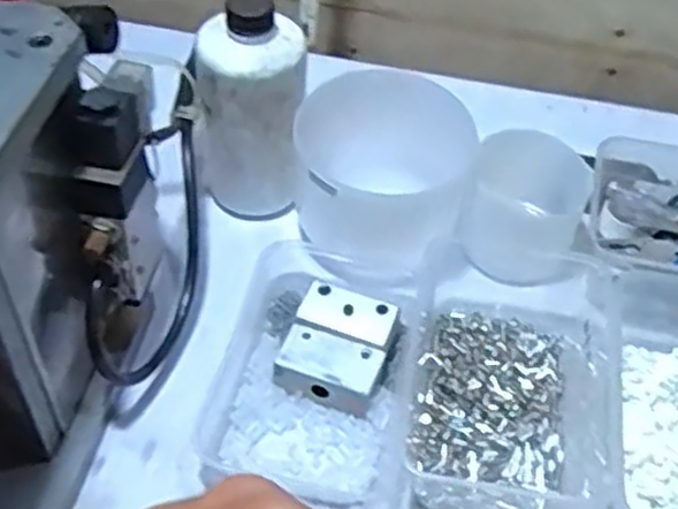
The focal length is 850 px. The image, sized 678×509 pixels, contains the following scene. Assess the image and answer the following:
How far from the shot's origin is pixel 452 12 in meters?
0.86

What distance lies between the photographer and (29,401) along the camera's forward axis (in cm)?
44.5

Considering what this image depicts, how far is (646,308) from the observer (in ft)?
1.91

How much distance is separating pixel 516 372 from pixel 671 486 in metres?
0.11

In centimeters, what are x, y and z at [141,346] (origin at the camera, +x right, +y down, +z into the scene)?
(-12.7, 5.9, 55.1)

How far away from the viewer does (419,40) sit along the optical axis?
35.52 inches

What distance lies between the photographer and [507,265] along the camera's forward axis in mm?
597

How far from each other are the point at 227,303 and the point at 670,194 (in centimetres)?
33.5

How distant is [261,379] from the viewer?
542mm

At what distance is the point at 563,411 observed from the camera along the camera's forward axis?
21.03 inches

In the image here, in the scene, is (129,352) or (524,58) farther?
(524,58)

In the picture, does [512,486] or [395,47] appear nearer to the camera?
[512,486]

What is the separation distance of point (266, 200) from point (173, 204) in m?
0.07

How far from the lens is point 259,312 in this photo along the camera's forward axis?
0.57 metres

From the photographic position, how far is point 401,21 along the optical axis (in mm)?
888

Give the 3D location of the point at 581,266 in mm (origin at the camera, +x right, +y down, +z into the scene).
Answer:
(176, 9, 606)

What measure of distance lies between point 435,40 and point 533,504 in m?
0.55

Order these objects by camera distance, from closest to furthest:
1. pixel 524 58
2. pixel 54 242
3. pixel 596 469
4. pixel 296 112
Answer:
1. pixel 54 242
2. pixel 596 469
3. pixel 296 112
4. pixel 524 58

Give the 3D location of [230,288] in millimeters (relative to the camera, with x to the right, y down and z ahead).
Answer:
(-76, 24, 603)

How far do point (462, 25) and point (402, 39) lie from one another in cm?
6.7

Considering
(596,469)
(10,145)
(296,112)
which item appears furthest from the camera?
(296,112)
